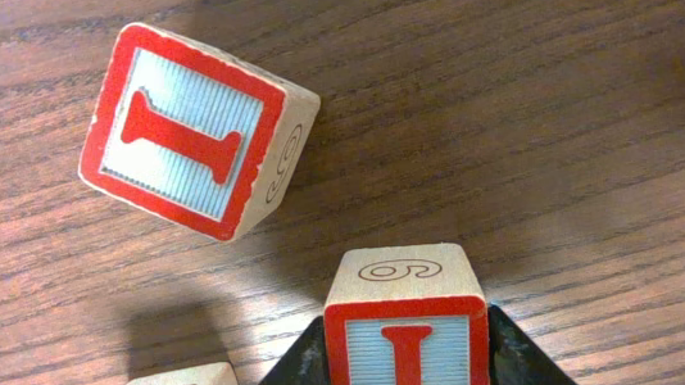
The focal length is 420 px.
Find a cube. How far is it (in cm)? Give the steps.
Pixel: (202, 125)
Edge pixels: (162, 216), (225, 54)
Size in pixels = √((225 - 162)² + (216 - 54)²) = 174 px
Actual size ≈ 3.0 cm
Distance = focal length · actual size / size in pixels = 420 · 3.0 / 174 = 7.2 cm
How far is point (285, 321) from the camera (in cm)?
10.9
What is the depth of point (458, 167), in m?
0.101
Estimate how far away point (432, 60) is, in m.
0.097
